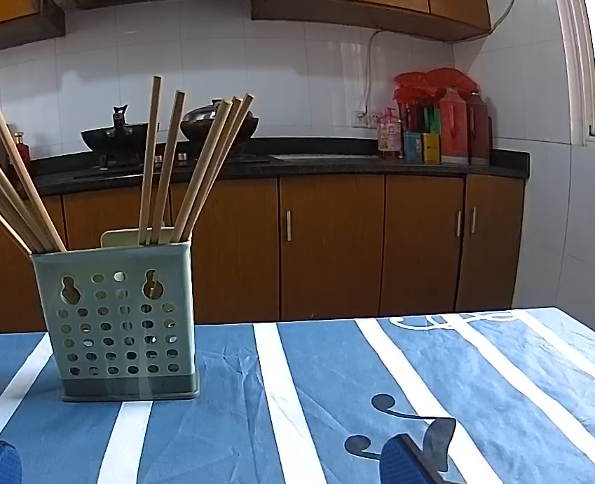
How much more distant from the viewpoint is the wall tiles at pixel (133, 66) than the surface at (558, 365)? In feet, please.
The camera's distance to the wall tiles at pixel (133, 66) is greater than its distance to the surface at (558, 365) by 4.5 feet.
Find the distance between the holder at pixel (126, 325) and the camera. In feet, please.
The depth of the holder at pixel (126, 325) is 1.1 feet.
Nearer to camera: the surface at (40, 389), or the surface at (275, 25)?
Of the surface at (40, 389) and the surface at (275, 25), the lower depth value goes to the surface at (40, 389).
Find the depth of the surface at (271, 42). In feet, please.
The surface at (271, 42) lies at roughly 6.5 feet from the camera.
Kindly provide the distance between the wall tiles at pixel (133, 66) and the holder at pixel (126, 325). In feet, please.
Going straight from the wall tiles at pixel (133, 66) to the holder at pixel (126, 325) covers 6.0 feet.
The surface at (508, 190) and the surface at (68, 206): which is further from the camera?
In terms of distance to the camera, between the surface at (508, 190) and the surface at (68, 206) the larger belongs to the surface at (508, 190).
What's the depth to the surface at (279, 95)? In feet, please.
The estimated depth of the surface at (279, 95) from the camera is 6.7 feet.
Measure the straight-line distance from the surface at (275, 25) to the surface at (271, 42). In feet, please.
The distance separating the surface at (275, 25) and the surface at (271, 42) is roughly 0.3 feet.
